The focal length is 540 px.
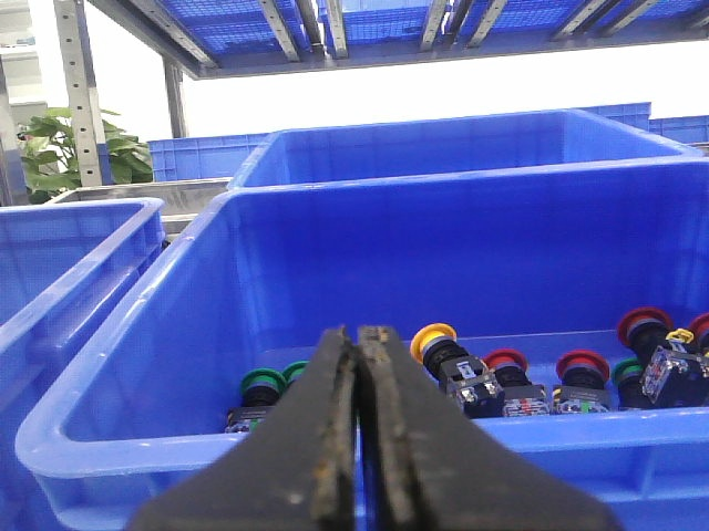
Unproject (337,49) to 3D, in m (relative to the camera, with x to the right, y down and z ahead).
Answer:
(-0.043, -0.463, 1.307)

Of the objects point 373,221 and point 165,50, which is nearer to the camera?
point 373,221

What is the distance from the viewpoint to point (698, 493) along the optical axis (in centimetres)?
18.4

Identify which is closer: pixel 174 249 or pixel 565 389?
pixel 174 249

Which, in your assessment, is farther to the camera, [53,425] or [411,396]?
[53,425]

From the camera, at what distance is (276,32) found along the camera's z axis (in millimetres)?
1152

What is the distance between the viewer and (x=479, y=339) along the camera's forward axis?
51.7 cm

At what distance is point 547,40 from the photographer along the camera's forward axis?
1393 millimetres

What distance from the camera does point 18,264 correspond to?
1.524 ft

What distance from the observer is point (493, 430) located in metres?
0.177

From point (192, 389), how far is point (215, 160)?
1.040 metres

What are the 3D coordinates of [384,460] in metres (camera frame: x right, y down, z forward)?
(0.004, 0.029, 0.073)

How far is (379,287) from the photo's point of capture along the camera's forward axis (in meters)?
0.501

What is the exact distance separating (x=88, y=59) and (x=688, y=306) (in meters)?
1.279

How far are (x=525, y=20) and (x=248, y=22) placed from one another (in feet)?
2.075

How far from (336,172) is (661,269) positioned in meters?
0.436

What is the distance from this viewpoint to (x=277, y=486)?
2.38 inches

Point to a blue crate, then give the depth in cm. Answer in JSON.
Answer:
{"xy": [133, 443], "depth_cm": 18.1}

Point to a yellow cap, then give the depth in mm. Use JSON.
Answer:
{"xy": [433, 336], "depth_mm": 435}
